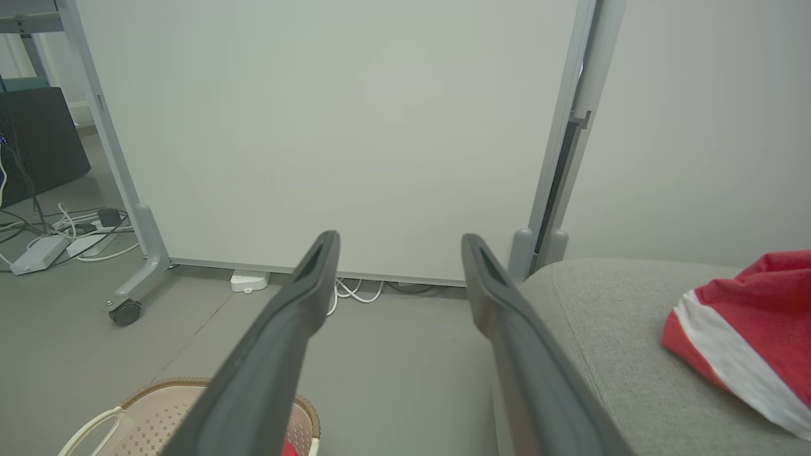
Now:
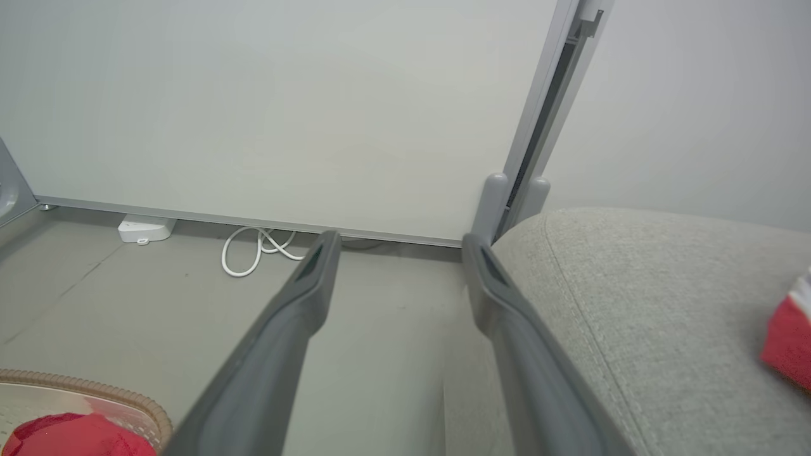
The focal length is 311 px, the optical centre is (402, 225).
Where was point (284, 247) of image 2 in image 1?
[354, 292]
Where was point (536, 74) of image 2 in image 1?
[546, 156]
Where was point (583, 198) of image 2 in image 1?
[598, 244]
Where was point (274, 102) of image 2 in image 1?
[354, 187]
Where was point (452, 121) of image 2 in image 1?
[484, 193]
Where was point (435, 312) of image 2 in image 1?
[480, 343]
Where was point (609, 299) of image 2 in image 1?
[585, 316]
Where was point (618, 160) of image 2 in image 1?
[623, 213]
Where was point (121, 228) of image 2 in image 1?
[233, 280]
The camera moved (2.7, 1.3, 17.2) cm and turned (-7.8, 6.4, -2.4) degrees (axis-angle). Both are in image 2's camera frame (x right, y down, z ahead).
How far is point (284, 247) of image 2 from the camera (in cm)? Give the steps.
In image 1: (354, 292)
Lens distortion: small
With the camera's turn undone = (354, 292) rotated by (7.8, -6.4, 2.4) degrees = (317, 247)
Shift in x = 317 - 284 = 33 px
Pixels from centre = 317 - 402 = -85 px
Depth = (focal length * move right - pixels from centre * move ahead) / shift = (311 * 2.7 - (-85) * 17.2) / 33 = (839.7 - (-1462)) / 33 = 2301.7 / 33 = 69.7 cm
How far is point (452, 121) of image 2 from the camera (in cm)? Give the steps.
In image 1: (484, 193)
Lens distortion: small
With the camera's turn undone = (484, 193) rotated by (7.8, -6.4, 2.4) degrees = (451, 153)
Shift in y = 153 - 121 = 32 px
Pixels from centre = 153 - 225 = -72 px
Depth = (focal length * move down - pixels from centre * move ahead) / shift = (311 * 1.3 - (-72) * 17.2) / 32 = (404.3 - (-1238.4)) / 32 = 1642.7 / 32 = 51.3 cm
